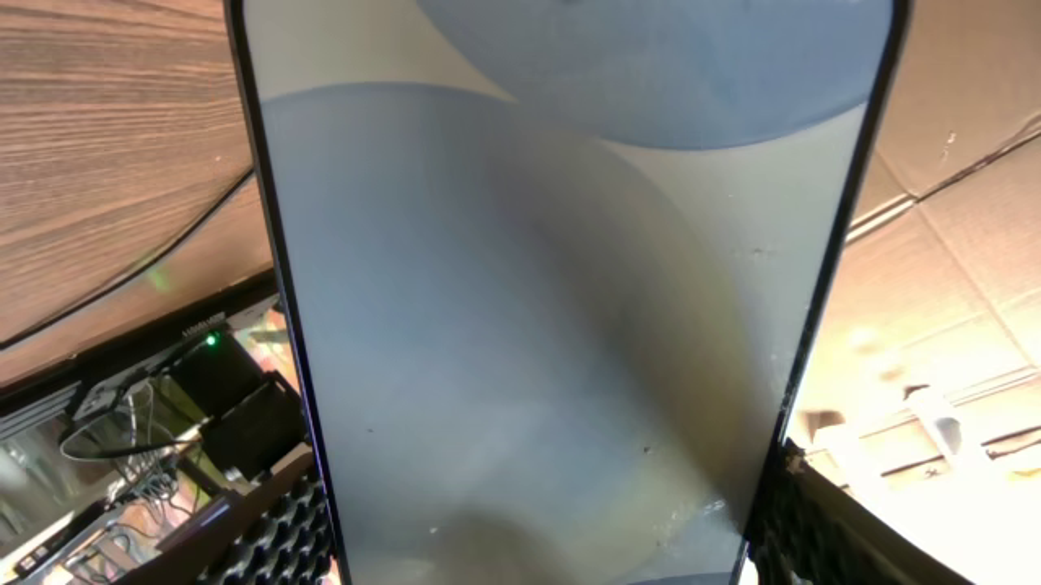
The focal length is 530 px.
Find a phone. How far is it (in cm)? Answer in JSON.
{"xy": [561, 169], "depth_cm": 6.6}
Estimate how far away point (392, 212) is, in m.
0.07
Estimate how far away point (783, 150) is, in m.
0.07
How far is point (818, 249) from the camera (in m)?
0.07
